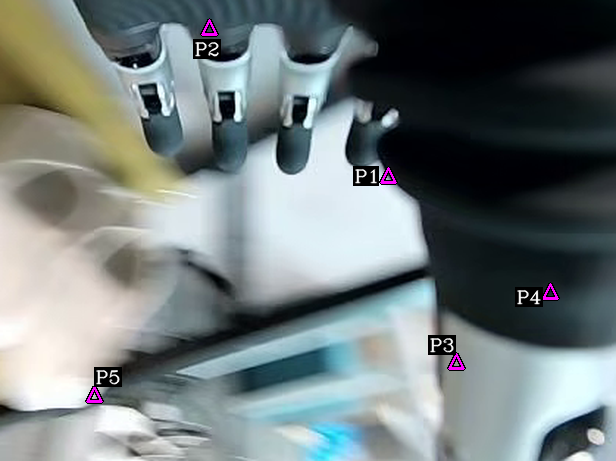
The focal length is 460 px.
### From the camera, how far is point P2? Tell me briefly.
The z-distance from the camera to point P2 is 7.8 centimeters.

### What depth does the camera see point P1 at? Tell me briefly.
Point P1 appears at a camera distance of 6.5 centimeters.

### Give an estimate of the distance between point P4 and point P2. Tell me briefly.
The straight-line distance between point P4 and point P2 is 6.7 centimeters.

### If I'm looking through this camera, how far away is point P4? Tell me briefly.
From where the picture was taken, point P4 is about 6.6 centimeters away.

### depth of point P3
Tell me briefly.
The distance from the camera to point P3 is 11.6 centimeters.

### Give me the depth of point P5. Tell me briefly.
Looking through the camera, point P5 is about 33.5 centimeters away.

